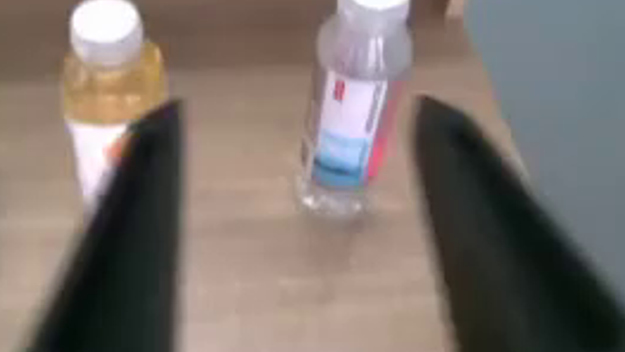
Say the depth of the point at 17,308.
49.8 centimetres
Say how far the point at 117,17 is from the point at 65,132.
20.9 centimetres
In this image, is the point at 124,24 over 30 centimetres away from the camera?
yes
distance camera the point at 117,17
41.5 centimetres
